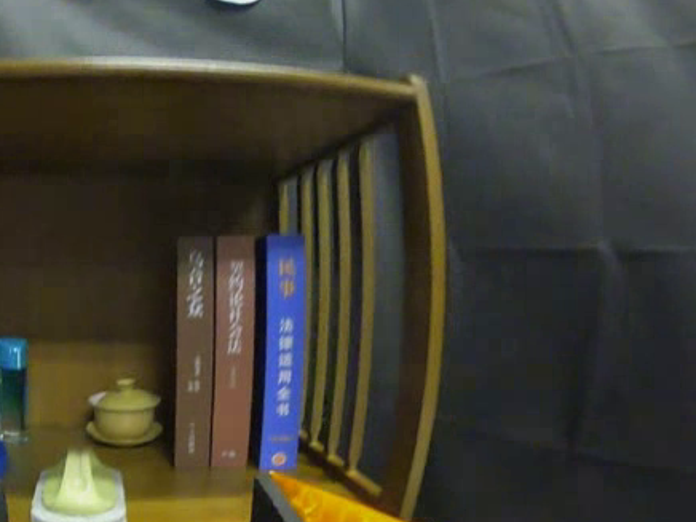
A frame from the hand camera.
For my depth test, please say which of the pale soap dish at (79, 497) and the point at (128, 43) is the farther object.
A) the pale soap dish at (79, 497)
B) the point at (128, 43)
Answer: B) the point at (128, 43)
